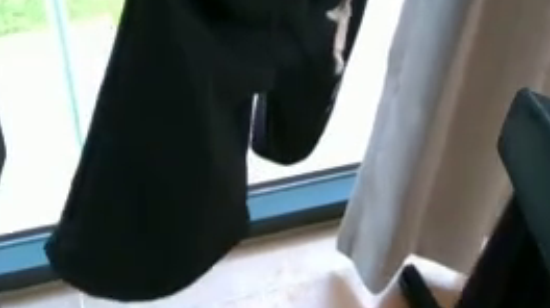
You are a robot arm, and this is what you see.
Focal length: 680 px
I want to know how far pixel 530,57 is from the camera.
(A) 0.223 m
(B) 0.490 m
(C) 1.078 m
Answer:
C
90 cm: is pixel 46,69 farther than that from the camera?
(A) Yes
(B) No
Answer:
A
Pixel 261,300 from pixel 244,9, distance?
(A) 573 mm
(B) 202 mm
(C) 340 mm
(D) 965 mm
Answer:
D
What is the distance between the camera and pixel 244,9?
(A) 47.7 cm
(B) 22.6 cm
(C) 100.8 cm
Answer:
A
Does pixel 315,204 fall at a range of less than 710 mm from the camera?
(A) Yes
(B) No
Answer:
B
